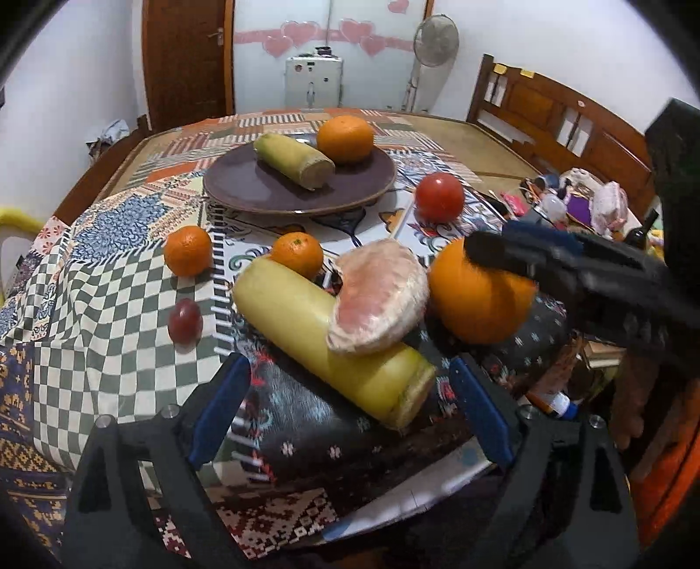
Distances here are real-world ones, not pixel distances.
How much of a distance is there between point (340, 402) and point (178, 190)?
29.1cm

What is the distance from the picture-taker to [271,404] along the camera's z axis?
12.0cm

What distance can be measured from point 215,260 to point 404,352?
151 millimetres

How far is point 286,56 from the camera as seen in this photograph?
4.651ft

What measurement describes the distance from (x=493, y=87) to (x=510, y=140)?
0.38 meters

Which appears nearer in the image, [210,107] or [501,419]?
[501,419]

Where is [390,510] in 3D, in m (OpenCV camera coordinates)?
(0.041, 0.242, 0.206)

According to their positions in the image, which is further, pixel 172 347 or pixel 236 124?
pixel 236 124

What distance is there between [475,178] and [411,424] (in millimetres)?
867

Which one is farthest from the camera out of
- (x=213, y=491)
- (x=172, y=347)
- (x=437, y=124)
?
(x=437, y=124)

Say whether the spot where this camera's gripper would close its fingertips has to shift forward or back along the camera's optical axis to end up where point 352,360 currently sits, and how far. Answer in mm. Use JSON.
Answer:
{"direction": "back", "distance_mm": 24}

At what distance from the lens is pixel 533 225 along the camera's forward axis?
14.8cm

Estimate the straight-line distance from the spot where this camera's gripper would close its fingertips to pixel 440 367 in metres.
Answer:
0.05

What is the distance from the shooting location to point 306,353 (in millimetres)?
114

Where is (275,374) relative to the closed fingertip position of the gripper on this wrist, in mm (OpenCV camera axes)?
(-40, 14, 1)

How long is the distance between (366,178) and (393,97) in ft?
7.25

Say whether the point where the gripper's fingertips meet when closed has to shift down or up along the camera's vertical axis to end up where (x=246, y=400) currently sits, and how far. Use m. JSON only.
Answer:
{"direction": "down", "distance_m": 0.025}

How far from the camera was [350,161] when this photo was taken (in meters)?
0.27

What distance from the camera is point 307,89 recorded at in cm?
139.3

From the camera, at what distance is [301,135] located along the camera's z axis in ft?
1.02

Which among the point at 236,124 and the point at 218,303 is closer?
the point at 218,303

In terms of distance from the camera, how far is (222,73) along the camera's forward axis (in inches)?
66.70

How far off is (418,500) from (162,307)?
1.006ft

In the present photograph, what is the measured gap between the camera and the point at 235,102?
1.58m

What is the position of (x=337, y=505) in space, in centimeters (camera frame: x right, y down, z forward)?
(-1.2, 19.2, 17.3)

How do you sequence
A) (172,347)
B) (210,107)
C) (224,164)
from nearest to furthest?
1. (172,347)
2. (224,164)
3. (210,107)

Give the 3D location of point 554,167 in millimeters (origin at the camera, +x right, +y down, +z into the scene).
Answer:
(994, -562, 945)
